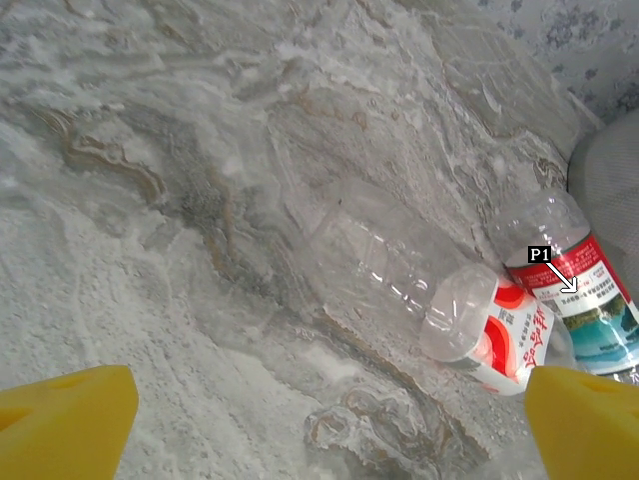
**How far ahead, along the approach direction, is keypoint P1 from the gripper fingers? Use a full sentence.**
Ignoring sideways offset, keypoint P1 is ahead of the fingertips along the gripper's pointing direction by 157 mm.

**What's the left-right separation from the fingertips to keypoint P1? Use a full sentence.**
Seen from the wrist camera, keypoint P1 is offset from the fingertips by 167 mm to the right.

